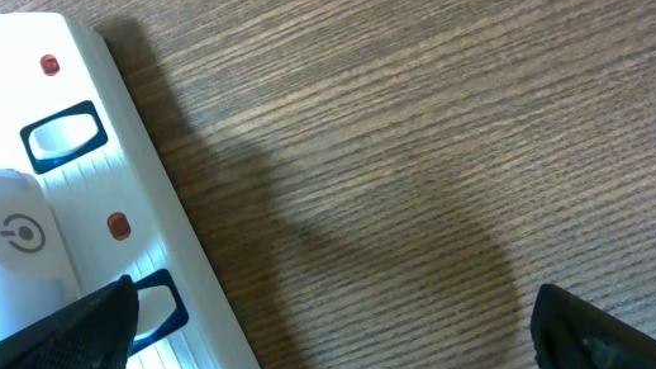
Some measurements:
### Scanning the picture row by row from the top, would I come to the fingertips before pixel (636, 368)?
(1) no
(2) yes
2

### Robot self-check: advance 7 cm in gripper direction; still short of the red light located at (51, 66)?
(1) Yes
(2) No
2

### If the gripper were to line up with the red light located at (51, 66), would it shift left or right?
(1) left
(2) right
1

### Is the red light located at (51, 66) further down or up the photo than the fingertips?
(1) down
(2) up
2

